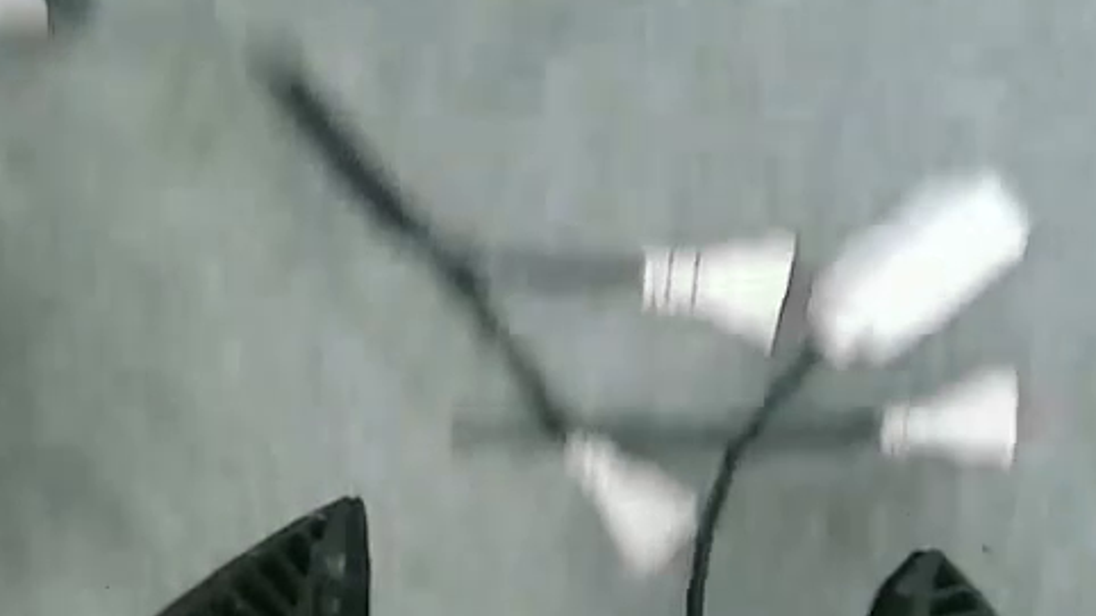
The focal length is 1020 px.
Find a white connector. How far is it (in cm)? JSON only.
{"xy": [919, 267], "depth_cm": 29.3}
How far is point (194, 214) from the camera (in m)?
0.253
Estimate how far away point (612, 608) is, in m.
0.293
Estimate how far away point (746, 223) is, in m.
0.281
